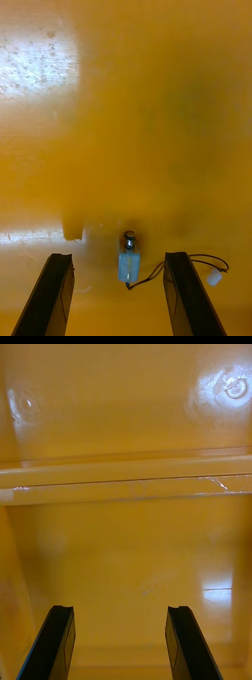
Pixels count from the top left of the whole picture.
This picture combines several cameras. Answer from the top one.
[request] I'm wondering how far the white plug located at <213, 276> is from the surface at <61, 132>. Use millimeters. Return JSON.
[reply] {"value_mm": 124}
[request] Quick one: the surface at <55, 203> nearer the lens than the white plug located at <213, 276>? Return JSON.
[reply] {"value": true}
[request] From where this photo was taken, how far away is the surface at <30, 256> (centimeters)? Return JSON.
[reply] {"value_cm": 11.6}
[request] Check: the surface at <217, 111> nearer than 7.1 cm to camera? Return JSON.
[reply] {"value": false}
